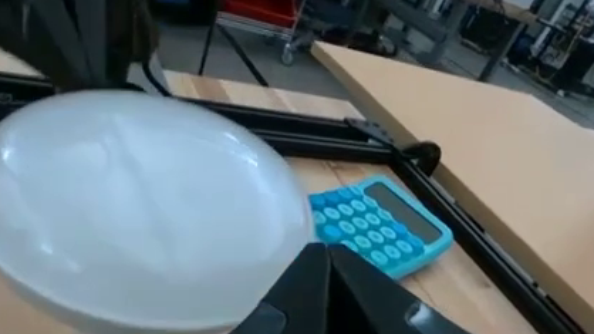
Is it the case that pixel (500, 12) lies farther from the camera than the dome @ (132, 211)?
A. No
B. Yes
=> B
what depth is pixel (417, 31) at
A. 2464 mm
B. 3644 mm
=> B
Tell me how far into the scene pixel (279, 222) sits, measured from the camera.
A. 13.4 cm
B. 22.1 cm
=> A
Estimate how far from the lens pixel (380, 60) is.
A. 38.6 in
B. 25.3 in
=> A
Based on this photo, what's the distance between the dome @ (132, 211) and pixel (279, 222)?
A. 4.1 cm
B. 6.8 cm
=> A
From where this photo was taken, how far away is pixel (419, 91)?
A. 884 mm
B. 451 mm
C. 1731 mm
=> A
